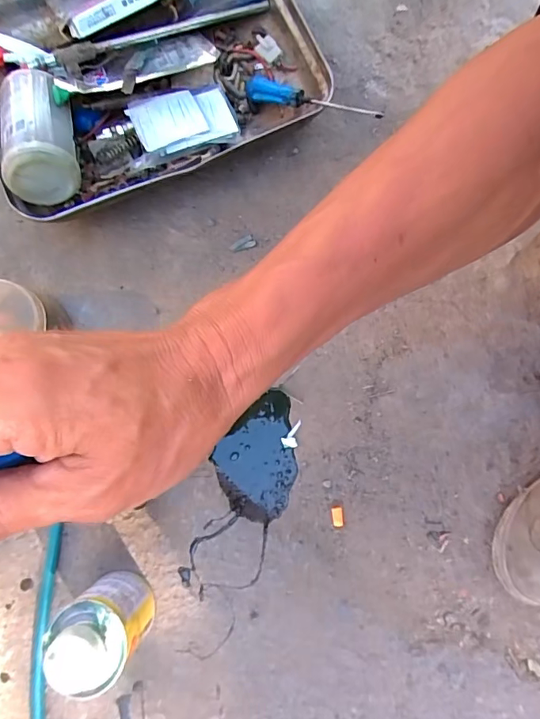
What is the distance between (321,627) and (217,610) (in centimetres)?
9.9

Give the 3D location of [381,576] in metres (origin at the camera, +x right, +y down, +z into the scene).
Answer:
(0.108, 0.210, 0.476)

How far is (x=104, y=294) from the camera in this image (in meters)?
0.50

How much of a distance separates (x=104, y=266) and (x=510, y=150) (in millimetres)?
409

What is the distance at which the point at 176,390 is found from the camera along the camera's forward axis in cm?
18.1

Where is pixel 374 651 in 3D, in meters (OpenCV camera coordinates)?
(0.096, 0.270, 0.458)

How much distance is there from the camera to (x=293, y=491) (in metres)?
0.48

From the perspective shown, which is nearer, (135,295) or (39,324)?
(39,324)

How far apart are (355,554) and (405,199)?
14.73 inches

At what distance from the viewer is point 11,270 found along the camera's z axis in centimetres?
49.7

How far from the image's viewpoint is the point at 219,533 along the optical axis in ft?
1.53

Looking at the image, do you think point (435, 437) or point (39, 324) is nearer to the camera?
point (39, 324)

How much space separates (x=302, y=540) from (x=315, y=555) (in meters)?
0.02

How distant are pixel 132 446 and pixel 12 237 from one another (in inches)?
17.18

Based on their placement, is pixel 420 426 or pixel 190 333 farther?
pixel 420 426

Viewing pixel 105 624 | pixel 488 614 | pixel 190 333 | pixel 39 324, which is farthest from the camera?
pixel 488 614

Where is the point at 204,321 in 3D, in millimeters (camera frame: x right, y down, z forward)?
(-29, -17, 206)

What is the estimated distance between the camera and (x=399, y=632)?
46.4cm

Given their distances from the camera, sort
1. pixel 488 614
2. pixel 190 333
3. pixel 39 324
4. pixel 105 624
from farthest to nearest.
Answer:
pixel 488 614 > pixel 39 324 > pixel 105 624 > pixel 190 333

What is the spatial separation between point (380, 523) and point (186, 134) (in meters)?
0.44

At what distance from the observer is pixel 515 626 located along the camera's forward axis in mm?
471

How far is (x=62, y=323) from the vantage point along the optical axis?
48.6 centimetres

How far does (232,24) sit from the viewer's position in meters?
0.50
